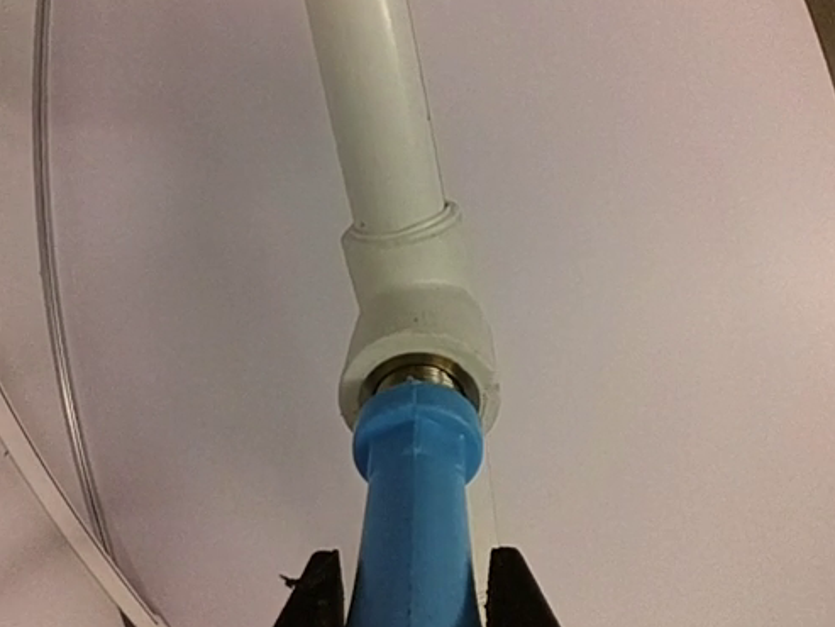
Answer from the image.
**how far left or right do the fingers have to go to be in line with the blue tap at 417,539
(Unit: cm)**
left: 0.2 centimeters

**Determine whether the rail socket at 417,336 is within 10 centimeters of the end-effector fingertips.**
yes

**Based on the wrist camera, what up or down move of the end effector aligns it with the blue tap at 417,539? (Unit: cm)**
up: 1.5 centimeters

